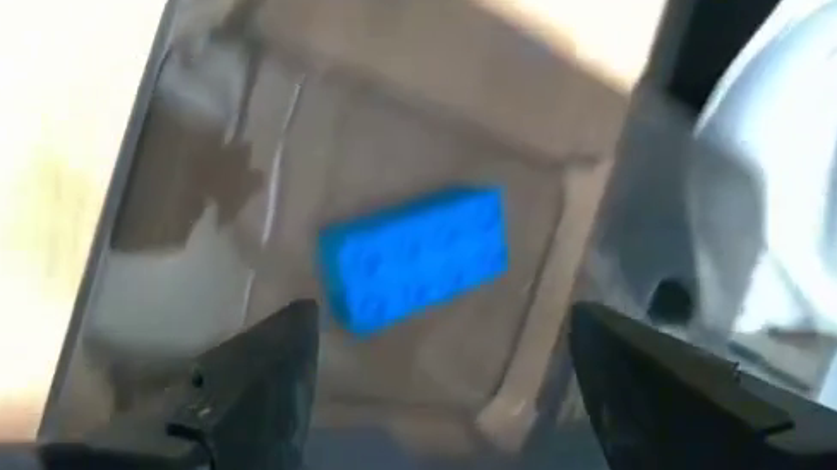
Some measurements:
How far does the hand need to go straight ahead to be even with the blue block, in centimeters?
8.8

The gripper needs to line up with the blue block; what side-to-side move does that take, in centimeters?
left 0.2

